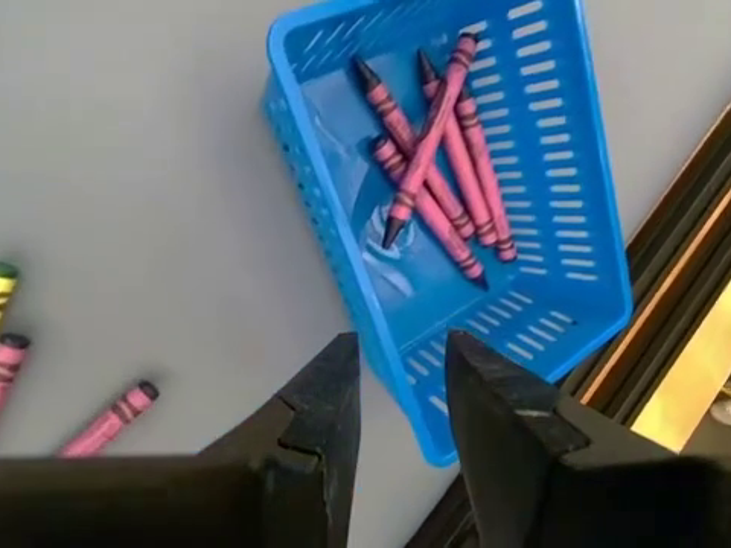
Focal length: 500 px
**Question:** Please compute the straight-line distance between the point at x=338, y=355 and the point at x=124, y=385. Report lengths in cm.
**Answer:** 12

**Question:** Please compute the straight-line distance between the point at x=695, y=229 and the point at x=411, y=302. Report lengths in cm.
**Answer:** 19

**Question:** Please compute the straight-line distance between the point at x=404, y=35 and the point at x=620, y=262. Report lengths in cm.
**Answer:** 12

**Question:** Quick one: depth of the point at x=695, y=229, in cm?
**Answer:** 29

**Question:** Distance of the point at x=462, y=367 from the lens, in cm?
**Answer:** 9

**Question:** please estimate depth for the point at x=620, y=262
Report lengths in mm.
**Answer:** 202

